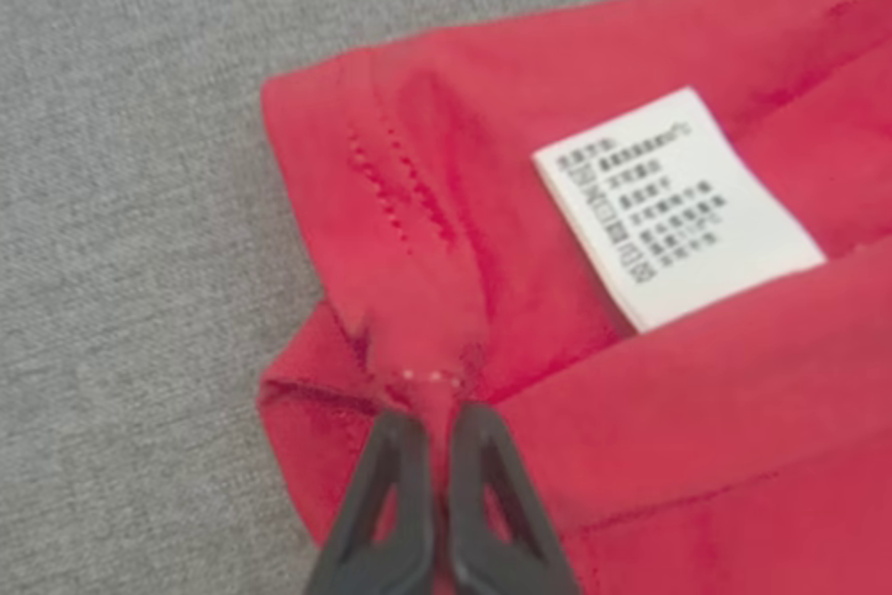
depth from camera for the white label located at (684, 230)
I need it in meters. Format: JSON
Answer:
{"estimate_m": 0.120}
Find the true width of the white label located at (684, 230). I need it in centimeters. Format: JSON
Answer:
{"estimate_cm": 2.6}
